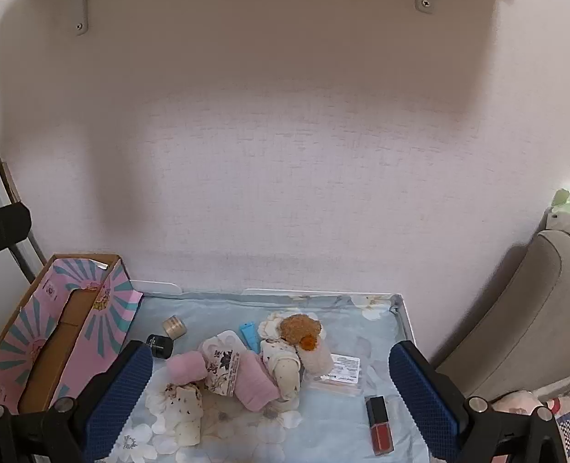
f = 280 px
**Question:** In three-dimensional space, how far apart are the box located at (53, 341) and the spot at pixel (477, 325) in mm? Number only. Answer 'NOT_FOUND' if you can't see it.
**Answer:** 757

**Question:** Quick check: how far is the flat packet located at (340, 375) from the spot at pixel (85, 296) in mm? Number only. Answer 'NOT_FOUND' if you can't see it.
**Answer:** 432

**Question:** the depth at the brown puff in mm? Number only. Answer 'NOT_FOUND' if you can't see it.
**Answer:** 361

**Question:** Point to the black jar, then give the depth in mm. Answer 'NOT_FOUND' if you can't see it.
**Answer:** (158, 346), 336 millimeters

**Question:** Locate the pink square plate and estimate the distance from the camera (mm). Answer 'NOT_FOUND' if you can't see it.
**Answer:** NOT_FOUND

